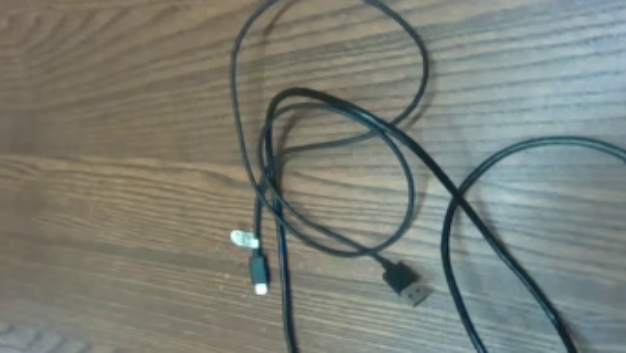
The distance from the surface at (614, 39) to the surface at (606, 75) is 2.0 centimeters.
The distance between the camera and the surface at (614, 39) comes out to 33.5 centimeters.
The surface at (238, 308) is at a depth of 45.0 centimeters.
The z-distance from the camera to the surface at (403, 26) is 38.6 centimeters.
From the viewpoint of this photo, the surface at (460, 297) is 37.6 centimeters away.
